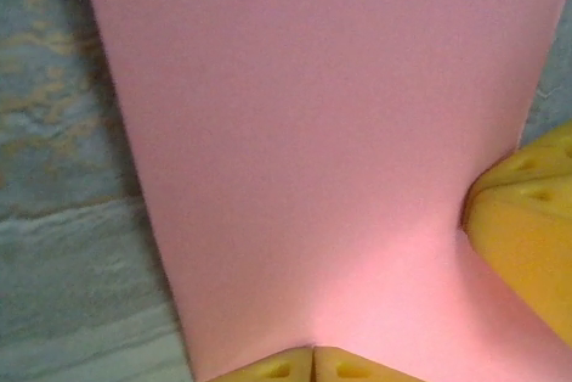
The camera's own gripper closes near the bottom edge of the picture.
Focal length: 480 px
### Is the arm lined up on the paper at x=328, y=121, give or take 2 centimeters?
No

